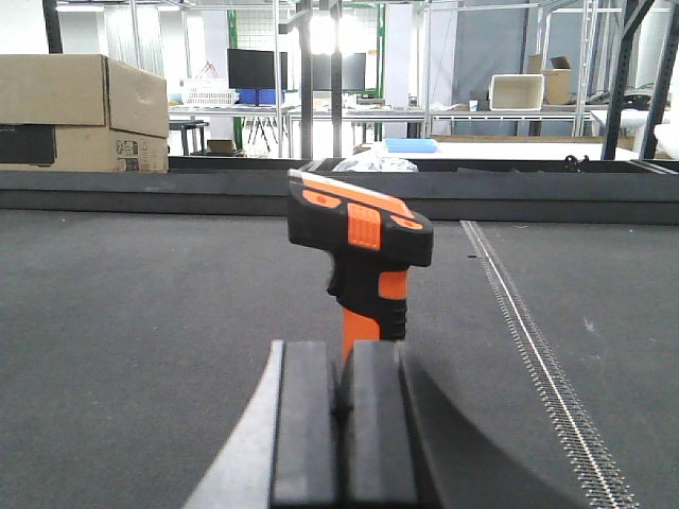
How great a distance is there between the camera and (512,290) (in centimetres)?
63.5

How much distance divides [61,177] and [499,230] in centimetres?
81.7

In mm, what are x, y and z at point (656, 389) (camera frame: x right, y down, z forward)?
(258, 123, 428)

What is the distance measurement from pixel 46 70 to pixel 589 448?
3.459ft

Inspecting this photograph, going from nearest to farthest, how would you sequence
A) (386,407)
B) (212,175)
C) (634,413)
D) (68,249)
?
1. (386,407)
2. (634,413)
3. (68,249)
4. (212,175)

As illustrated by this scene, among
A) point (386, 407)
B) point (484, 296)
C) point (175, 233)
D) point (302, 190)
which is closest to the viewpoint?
point (386, 407)

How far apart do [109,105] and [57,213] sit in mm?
232

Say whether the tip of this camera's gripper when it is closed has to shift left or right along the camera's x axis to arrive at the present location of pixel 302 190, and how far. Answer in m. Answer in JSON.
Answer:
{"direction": "left", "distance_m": 0.022}

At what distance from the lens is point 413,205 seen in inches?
37.86

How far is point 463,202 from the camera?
94.6 centimetres

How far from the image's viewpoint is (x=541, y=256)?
2.472ft

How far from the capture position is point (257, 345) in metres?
0.510

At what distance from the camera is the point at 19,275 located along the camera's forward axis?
69.9 centimetres

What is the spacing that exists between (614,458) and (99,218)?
90.5 cm

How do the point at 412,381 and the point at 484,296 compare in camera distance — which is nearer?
the point at 412,381

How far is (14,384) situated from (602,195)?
88.9 centimetres

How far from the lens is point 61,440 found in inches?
14.77

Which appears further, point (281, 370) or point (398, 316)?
point (398, 316)

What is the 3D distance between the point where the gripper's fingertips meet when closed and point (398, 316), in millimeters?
243

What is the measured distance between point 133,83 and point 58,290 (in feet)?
1.933

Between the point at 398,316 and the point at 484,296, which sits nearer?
the point at 398,316

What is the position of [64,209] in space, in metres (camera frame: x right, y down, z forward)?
(-0.540, -0.058, 1.037)

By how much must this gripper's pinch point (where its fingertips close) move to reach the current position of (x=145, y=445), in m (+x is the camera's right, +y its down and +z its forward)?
(-0.135, 0.115, 0.249)

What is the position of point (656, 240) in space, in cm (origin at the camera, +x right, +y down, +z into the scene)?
(49.8, 0.2, 82.6)

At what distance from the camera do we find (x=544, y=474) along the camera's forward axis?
33.9cm

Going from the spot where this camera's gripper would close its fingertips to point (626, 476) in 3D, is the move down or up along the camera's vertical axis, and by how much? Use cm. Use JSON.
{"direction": "down", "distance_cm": 12.2}

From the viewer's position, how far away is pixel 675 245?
79.6 centimetres
